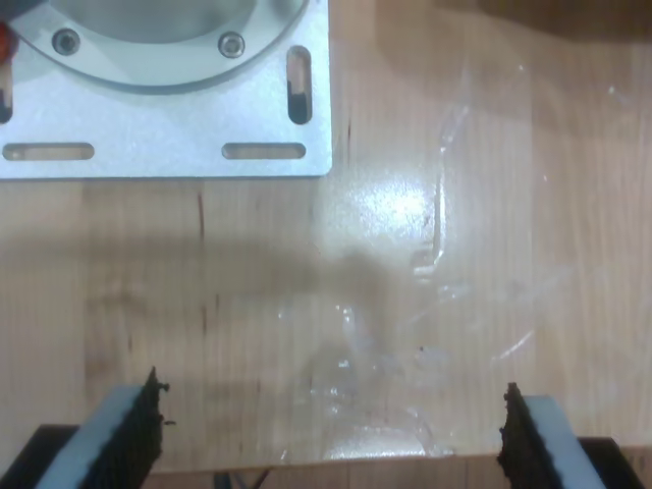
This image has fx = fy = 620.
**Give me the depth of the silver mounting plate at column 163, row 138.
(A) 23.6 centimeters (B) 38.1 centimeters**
(A) 23.6 centimeters

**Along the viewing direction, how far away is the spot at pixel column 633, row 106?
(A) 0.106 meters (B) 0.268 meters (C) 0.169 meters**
(B) 0.268 meters

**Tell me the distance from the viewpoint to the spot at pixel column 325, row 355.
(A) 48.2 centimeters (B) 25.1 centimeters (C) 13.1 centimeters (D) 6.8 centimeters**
(B) 25.1 centimeters

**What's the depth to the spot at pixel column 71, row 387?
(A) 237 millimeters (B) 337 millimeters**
(A) 237 millimeters

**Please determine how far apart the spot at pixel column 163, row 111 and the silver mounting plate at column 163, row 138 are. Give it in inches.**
0.4 inches

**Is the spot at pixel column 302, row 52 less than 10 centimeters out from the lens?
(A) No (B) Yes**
(A) No

